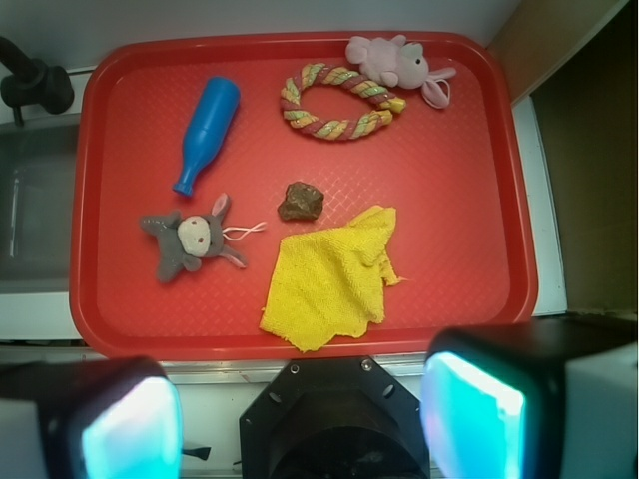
- the blue bottle longest visible dimension: 10.5 centimeters
- the yellow cloth z distance from camera: 26.7 centimeters
- the blue bottle - width: 3.1 centimeters
- measured depth of the tray: 28.9 centimeters
- measured depth of the gray animal @ column 193, row 240: 24.9 centimeters
